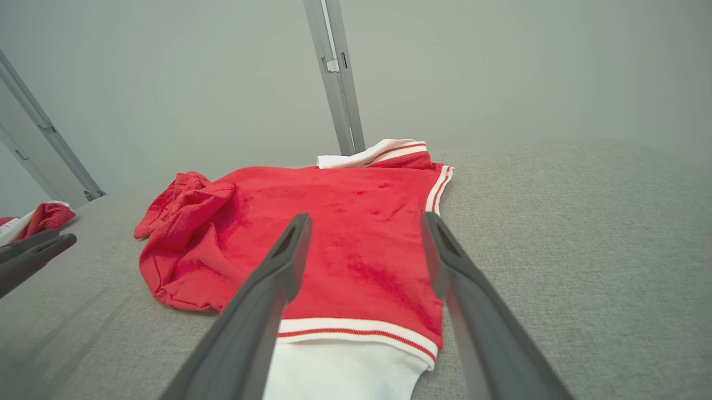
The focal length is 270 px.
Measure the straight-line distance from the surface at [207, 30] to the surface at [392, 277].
68.2cm
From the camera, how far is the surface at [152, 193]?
48.7cm
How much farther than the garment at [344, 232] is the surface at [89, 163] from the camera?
61.0cm
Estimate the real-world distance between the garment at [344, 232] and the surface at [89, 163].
107.7cm
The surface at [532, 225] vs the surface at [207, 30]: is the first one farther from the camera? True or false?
false
